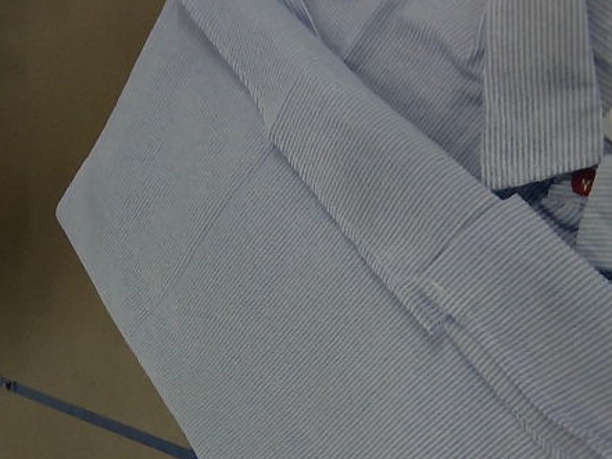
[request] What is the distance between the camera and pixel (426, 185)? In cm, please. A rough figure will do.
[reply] Pixel (426, 185) sits about 33 cm away.
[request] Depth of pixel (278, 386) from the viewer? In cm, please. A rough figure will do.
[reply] 39 cm from the camera.
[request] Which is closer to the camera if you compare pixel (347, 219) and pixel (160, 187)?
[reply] It looks like pixel (347, 219) is nearer.
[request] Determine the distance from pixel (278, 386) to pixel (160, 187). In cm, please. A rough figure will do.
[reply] It comes to 16 cm.
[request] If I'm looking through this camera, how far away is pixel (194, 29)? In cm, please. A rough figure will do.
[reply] The camera is 42 cm from pixel (194, 29).
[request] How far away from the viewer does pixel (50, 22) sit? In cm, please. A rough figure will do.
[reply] Depth: 53 cm.
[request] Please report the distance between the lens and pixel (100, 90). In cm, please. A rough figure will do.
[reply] Estimated at 49 cm.
